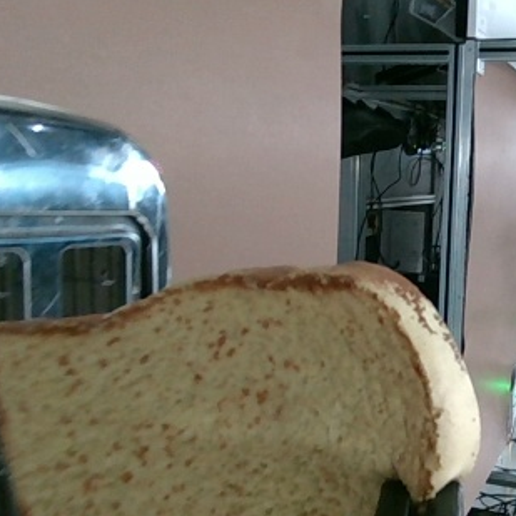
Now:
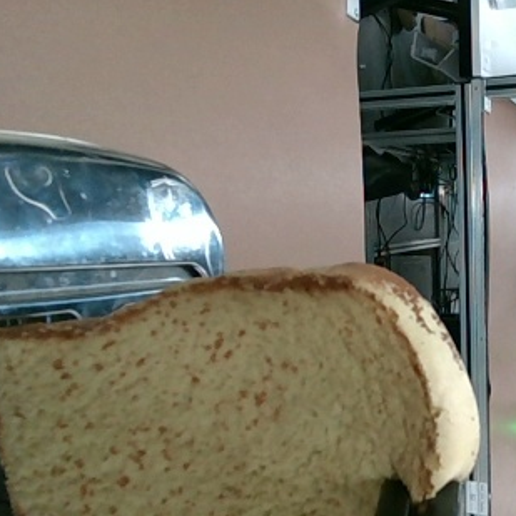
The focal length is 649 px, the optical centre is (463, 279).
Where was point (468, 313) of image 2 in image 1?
[448, 271]
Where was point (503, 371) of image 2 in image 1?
[480, 330]
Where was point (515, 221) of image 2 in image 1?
[503, 184]
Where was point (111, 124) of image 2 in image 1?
[85, 74]
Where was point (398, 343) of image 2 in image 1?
moved
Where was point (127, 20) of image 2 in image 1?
out of view
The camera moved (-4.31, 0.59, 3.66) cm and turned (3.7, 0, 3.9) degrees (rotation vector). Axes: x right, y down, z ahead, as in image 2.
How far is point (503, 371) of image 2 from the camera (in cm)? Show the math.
Same point in image 1: (480, 330)
Lens distortion: small
Corrected for the turn = (480, 330) rotated by (-3.7, 0, -3.9) degrees = (485, 371)
Parallax in x = 485 - 503 = -18 px
Pixels from centre = 485 - 463 = 22 px
Depth = (focal length * move right - pixels from centre * move ahead) / parallax = (649 * (-4.31) - 22 * 3.66) / (-18) = (-2797.19 - 80.52) / (-18) = -2877.71 / (-18) = 159.9 cm
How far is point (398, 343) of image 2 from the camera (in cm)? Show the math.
Same point in image 1: it moved, so can't triangulate
Depth ~ 14.7 cm
